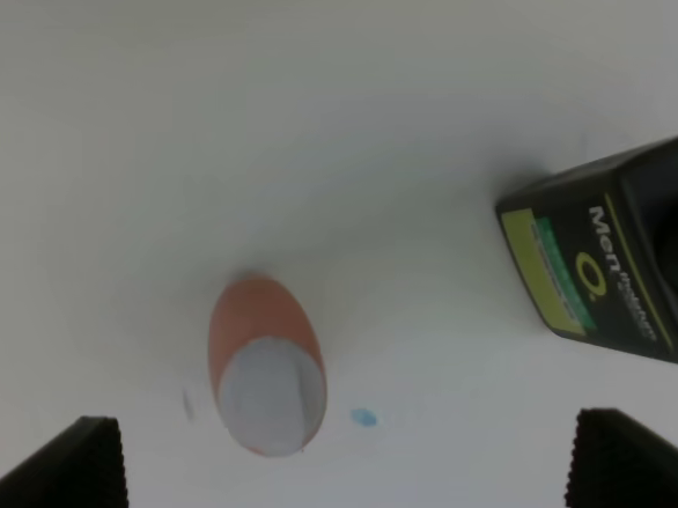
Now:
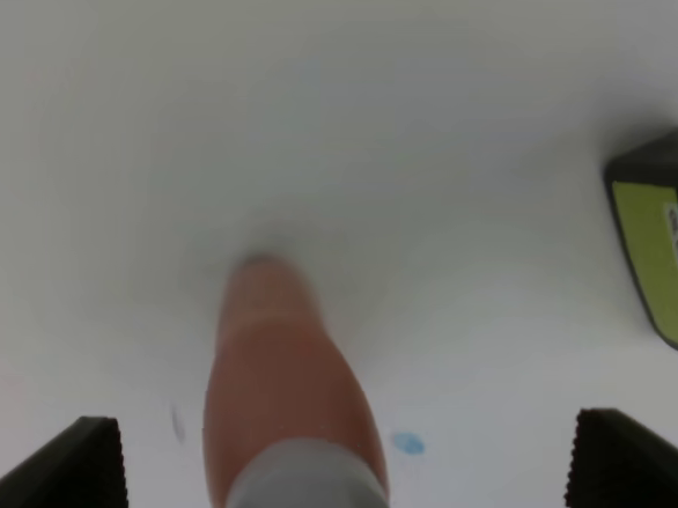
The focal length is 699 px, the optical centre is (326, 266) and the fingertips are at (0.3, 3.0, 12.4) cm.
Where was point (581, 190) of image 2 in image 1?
[481, 222]
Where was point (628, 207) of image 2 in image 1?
[510, 229]
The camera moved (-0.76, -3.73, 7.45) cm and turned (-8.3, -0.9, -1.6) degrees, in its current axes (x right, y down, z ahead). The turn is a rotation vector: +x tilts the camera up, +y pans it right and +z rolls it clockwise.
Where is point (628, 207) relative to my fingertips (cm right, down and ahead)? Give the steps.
In image 1: (510, 229)
Lens distortion: small
Without the rotation = (510, 229) rotated by (8.3, 0.9, 1.6) degrees = (528, 131)
Disparity in x = 528 − 628 = -100 px
Pixels from centre = 528 − 326 = 202 px
Depth = (focal length × move right − pixels from centre × move ahead) ÷ disparity = (699 × (-0.76) − 202 × 7.45) ÷ (-100) = (-531.24 − 1504.9) ÷ (-100) = -2036.14 ÷ (-100) = 20.4 cm
Right of the camera = (x − centre x) × depth ÷ focal length = (628 − 326) × 20.4 ÷ 699 = 8.8 cm
Down from the camera = (y − centre y) × depth ÷ focal length = (207 − 266) × 20.4 ÷ 699 = -1.7 cm
From the fingertips = (right, down, depth) − fingertips = (8.8, -1.7, 20.4) − (0.3, 3.0, 12.4) = (8.5, -4.7, 8.0) cm
Between the fingers? no
